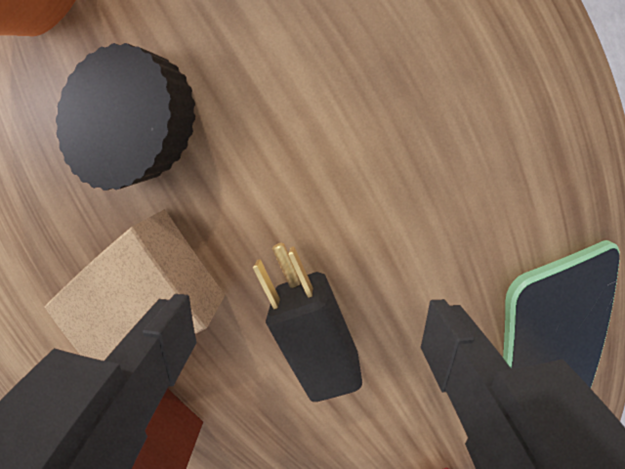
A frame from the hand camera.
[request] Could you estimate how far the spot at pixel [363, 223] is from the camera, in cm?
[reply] ~12.1 centimeters
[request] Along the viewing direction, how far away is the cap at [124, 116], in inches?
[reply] ~3.5 inches
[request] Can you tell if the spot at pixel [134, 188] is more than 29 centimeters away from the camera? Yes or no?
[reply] no
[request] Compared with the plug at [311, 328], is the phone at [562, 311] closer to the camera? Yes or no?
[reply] no
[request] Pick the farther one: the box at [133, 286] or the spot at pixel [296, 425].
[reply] the spot at pixel [296, 425]
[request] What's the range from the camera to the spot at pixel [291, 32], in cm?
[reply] ~10.1 centimeters
